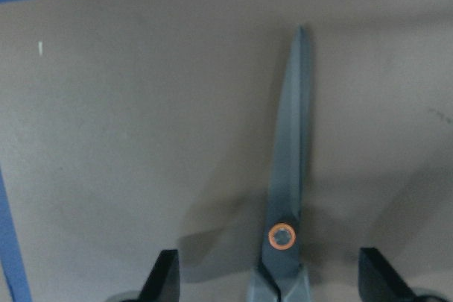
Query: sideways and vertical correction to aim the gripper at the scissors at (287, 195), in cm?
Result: 0.7 cm right, then 3.6 cm up.
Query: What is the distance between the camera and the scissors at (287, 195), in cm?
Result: 14.0 cm.
